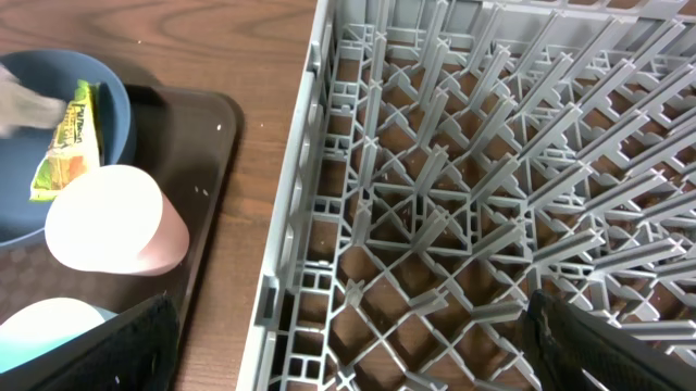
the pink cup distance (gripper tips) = 21 cm
